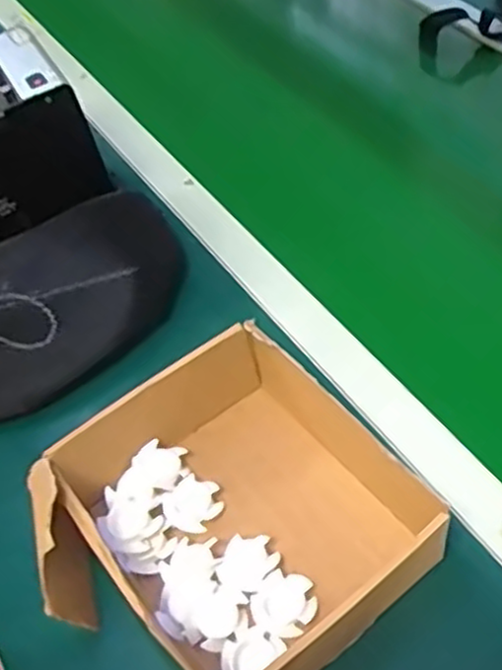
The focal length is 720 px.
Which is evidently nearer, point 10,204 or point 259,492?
point 259,492

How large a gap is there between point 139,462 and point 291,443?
0.113 meters

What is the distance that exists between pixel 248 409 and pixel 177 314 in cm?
12.6

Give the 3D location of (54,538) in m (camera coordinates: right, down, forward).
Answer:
(-0.121, 0.127, 0.459)

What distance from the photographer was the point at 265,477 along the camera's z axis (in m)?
0.529

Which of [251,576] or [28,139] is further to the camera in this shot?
[28,139]

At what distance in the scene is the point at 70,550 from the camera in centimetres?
45.6

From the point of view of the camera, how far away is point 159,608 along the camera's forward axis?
0.470m

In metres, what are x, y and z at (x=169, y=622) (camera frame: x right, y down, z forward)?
(-0.051, 0.182, 0.455)

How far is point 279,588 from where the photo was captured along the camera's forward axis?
0.464 m

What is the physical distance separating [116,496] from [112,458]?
1.12 inches

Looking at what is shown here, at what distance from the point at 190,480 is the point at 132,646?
117 millimetres

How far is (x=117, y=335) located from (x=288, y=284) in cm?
29.9

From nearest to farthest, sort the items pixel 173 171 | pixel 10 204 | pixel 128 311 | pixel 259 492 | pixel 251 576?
pixel 251 576 → pixel 259 492 → pixel 128 311 → pixel 10 204 → pixel 173 171

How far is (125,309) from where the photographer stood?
0.612 metres

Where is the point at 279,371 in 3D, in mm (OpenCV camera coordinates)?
(24, 30, 589)

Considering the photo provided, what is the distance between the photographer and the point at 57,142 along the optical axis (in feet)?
2.153

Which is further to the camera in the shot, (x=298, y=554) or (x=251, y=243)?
(x=251, y=243)

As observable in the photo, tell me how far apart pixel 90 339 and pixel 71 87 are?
20.9 cm

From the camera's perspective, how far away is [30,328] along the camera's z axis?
0.613 meters

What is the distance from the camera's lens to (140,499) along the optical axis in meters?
0.507

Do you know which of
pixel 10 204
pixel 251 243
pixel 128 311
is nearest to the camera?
pixel 128 311

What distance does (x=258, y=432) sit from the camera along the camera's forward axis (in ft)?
1.837
